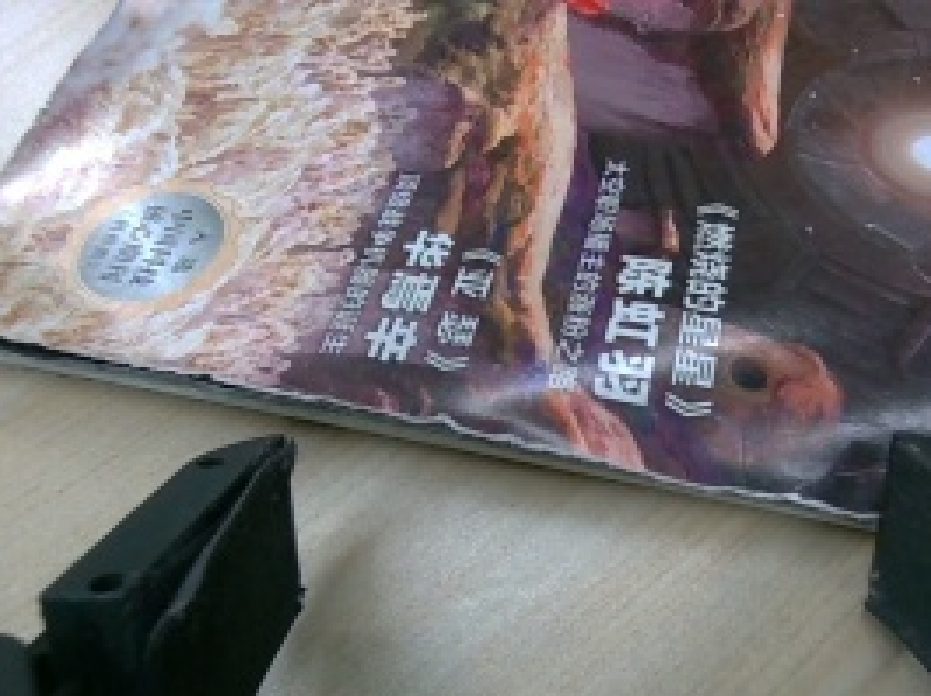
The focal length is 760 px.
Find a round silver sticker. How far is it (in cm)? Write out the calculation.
Location: (152, 250)
Endpoints: (150, 197), (150, 299)
Apparent span = 299 - 197 = 102 px
True span ~ 1.7 cm
Distance from the camera = focal length * true span / apparent span = 760 * 1.7 / 102 = 12.7 cm
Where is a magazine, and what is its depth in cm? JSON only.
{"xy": [666, 243], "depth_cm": 12.0}
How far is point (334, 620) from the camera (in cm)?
10.6
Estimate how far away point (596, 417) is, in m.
0.109
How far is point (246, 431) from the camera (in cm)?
11.9
